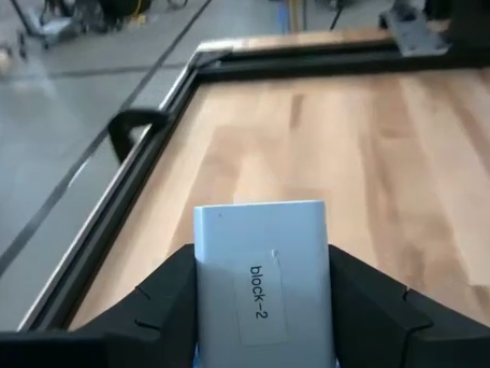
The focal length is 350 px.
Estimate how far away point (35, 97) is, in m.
2.852
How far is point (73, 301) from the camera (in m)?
0.256
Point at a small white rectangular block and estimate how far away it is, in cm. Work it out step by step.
Location: (265, 345)
Endpoints: (198, 296), (330, 291)
Size in the image = √((330 - 198)² + (296 - 291)²) = 132 px
Physical size ≈ 3.3 cm
Distance from the camera = focal length × physical size / size in the image = 350 × 3.3 / 132 = 8.8 cm
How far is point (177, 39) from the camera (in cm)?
326.9
